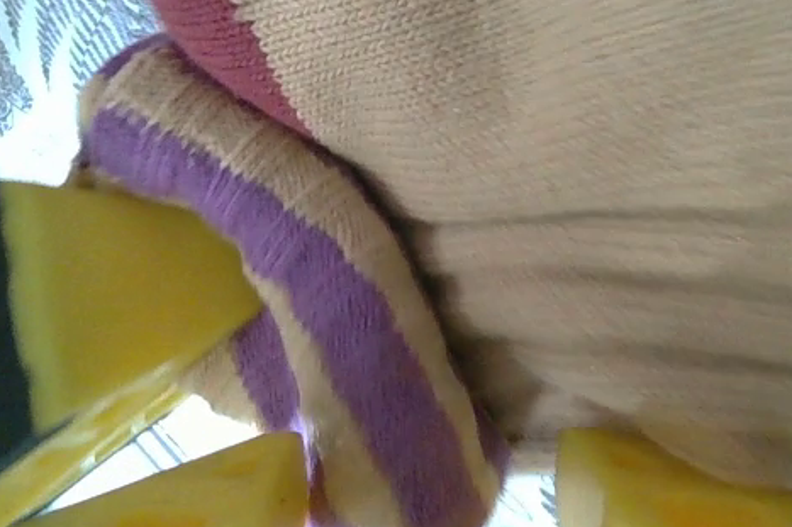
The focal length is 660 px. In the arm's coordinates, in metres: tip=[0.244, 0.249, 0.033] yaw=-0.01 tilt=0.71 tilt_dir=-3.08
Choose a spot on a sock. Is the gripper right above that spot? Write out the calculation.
Sock: pixel (341, 361)
Where the gripper would land: (432, 461)
Gap right in the picture ≈ -0.012 m
Gap up in the picture ≈ 0.016 m
Picture right, in the arm's axes = (cos(yaw), sin(yaw)) = (cos(-0.01), sin(-0.01)) = (1.000, -0.010)
Picture up, in the arm's axes = (-sin(yaw), cos(yaw)) = (0.010, 1.000)
Move = gap right × picture right + gap up × picture up = -0.012 × (1.000, -0.010) + 0.016 × (0.010, 1.000) = (-0.012, 0.016) m
New position = tip + move = (0.244, 0.249) + (-0.012, 0.016) = (0.232, 0.265) m
Distance to move = √((-0.012)² + 0.016²) = 0.02000 m
Lined up (within 0.02 m)? 0.02000 ≥ 0.02, so no
